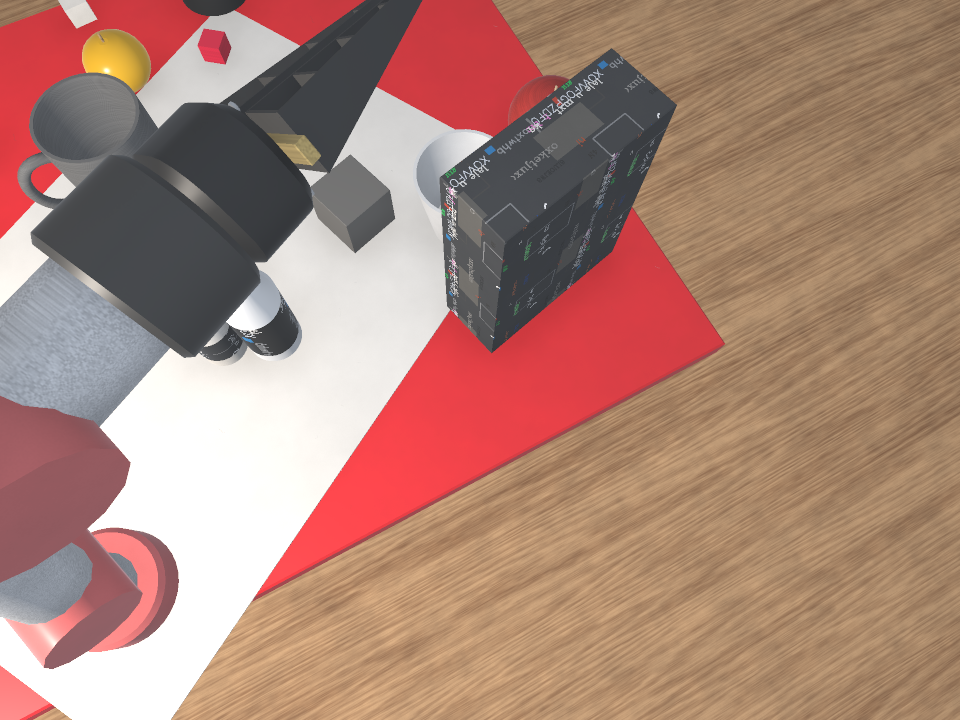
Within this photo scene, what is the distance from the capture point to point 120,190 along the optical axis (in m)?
0.249

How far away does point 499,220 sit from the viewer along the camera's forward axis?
442 millimetres

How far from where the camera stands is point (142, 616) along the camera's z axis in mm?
536

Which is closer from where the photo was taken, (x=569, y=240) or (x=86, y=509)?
(x=86, y=509)

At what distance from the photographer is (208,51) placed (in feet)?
2.376

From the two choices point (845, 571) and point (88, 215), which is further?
point (845, 571)

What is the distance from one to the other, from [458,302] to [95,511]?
382 millimetres

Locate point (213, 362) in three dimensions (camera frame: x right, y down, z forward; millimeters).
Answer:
(-241, 2, 629)

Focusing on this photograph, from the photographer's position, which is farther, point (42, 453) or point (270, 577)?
point (270, 577)

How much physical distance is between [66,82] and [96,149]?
82 mm

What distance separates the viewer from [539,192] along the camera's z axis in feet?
1.473

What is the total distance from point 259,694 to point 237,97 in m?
1.247

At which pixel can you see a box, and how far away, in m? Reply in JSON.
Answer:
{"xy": [547, 196], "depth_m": 0.448}

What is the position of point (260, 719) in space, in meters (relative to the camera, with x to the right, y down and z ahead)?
(-0.399, 0.654, 1.267)

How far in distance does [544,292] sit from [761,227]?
118.2 centimetres

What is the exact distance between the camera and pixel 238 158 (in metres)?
0.259

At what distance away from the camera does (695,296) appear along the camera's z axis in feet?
5.073

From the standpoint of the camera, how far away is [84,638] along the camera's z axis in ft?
1.563
